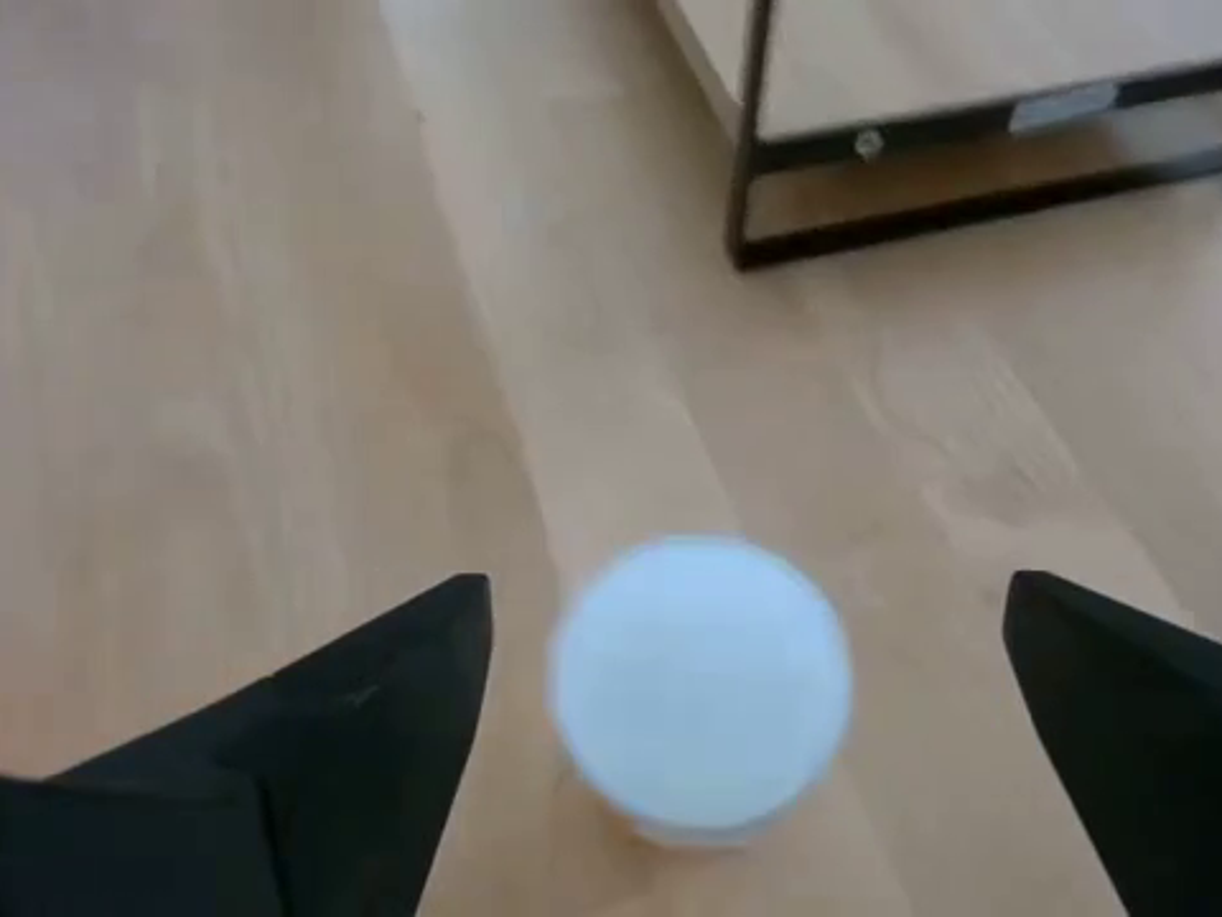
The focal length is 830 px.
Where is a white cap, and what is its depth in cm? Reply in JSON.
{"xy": [698, 683], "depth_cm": 12.0}
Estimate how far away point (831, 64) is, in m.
0.236
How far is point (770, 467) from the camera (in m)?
0.218
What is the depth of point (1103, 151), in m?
0.281
